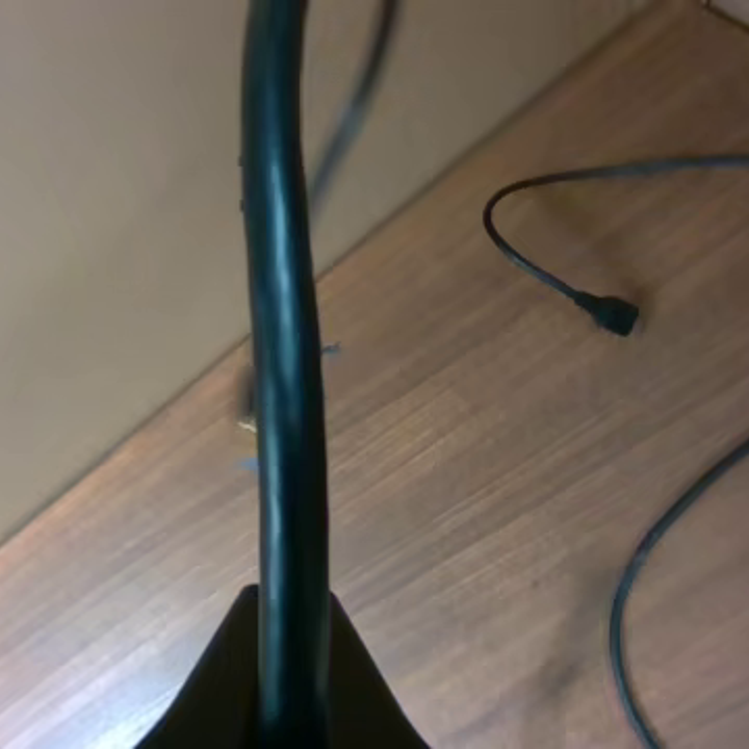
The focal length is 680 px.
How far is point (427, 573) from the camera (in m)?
0.45
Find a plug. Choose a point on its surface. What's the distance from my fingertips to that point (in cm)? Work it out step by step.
Where the fingertips would meet: pixel (291, 620), depth: about 9.5 cm
Plug: pixel (612, 311), depth: about 43.7 cm
Forward = object depth - fingertip depth = 43.7 - 9.5 = 34.2 cm
Right of the fingertips: about 20.8 cm
Down from the fingertips: about -7.5 cm
Straight-line distance = sqrt(forward^2 + right^2 + down^2) = sqrt(34.2^2 + 20.8^2 + (-7.5)^2) = 40.7 cm
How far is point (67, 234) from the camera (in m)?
0.42
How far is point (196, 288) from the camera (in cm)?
51.5
